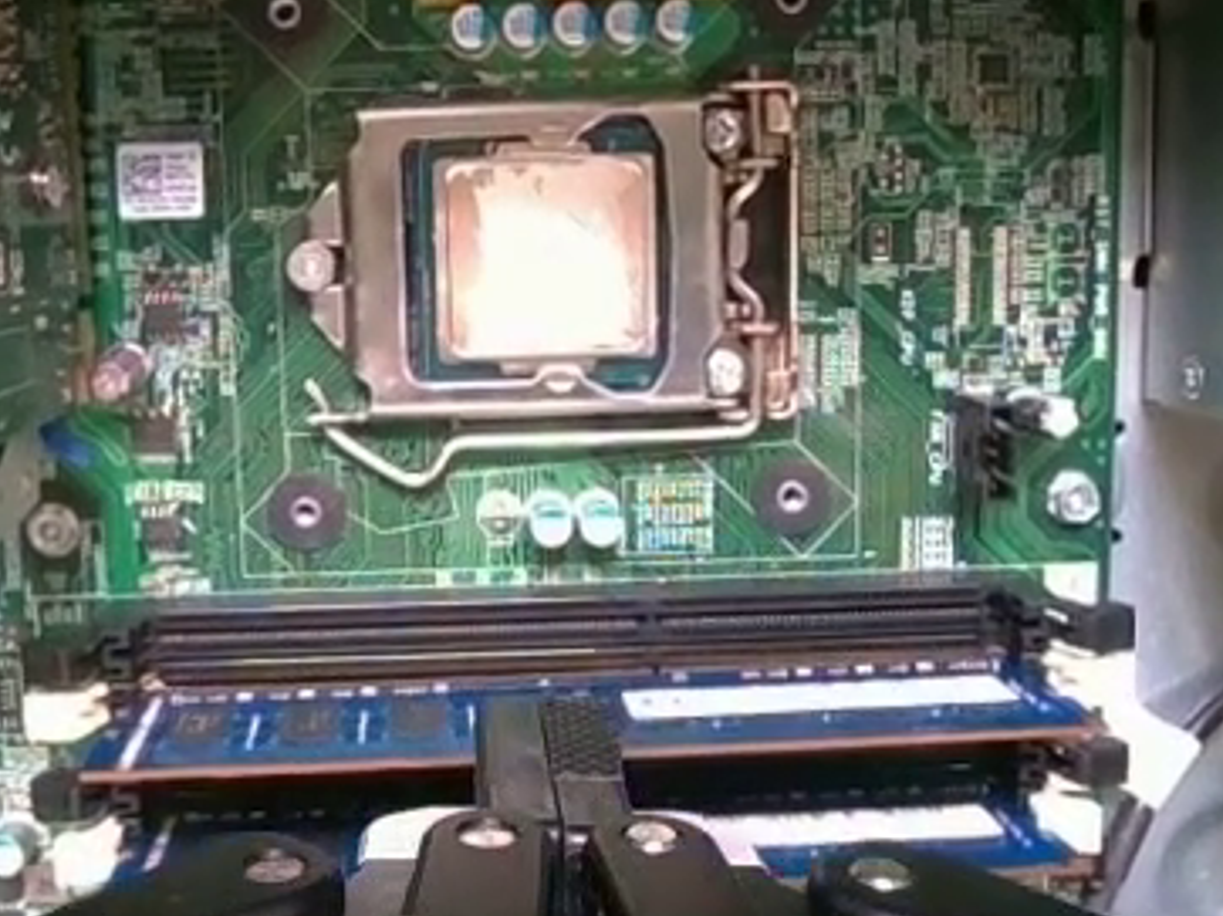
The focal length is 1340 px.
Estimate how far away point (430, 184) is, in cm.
19.7
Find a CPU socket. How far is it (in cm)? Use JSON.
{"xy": [511, 261], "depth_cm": 19.8}
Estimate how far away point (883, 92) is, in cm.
19.9
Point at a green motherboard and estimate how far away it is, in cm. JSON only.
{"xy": [457, 86], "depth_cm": 19.8}
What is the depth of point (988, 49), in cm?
19.8
